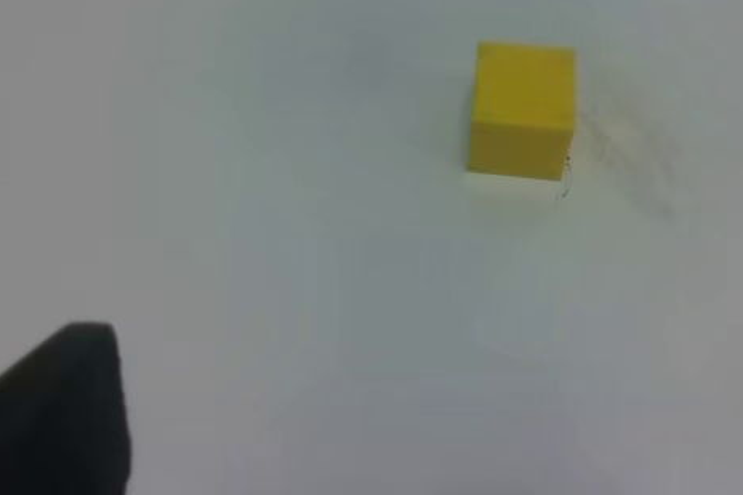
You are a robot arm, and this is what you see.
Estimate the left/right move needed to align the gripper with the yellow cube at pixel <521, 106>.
3.4 centimetres to the right
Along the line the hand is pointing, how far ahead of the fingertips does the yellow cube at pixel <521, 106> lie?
Around 24.5 centimetres
